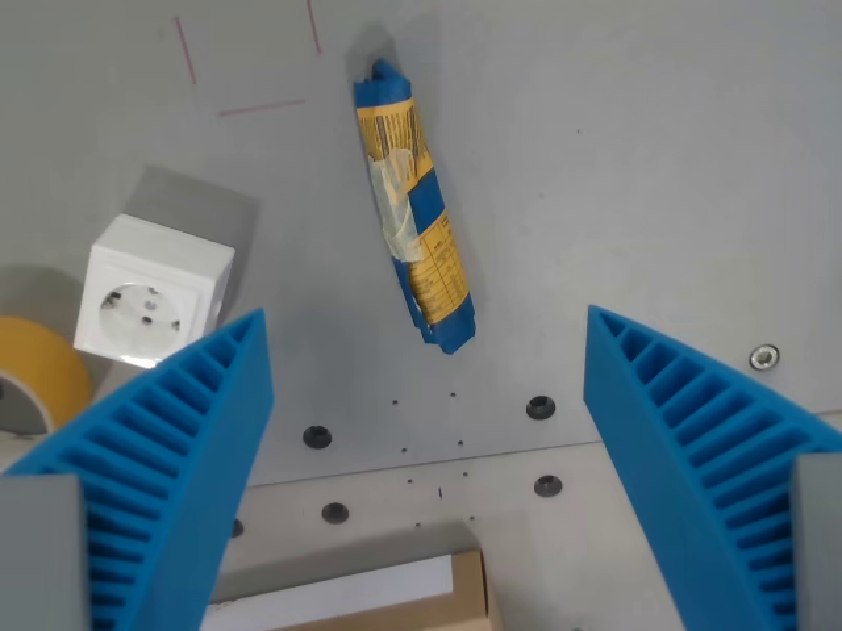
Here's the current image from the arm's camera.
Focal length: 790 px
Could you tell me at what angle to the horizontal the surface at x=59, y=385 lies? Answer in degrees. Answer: approx. 89°
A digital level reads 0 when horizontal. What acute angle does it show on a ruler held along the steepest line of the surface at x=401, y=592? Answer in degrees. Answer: approx. 87°
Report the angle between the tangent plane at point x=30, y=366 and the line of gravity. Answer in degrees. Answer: approx. 1°
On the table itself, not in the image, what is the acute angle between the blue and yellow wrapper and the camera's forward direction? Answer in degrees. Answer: approx. 15°
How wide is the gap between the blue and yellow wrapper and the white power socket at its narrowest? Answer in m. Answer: approx. 0.086 m
